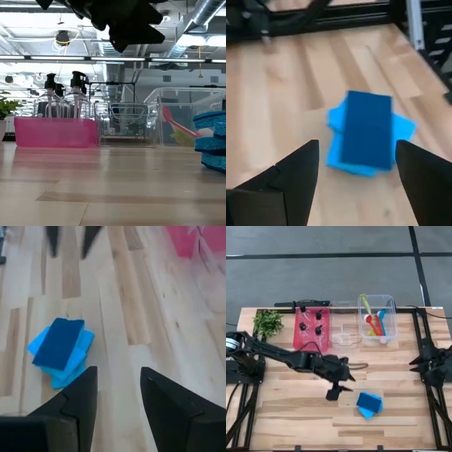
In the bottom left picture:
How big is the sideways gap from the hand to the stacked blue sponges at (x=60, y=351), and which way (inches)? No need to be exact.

left 3 inches

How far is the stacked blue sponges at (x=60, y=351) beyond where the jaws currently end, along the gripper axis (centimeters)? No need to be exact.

21 centimeters

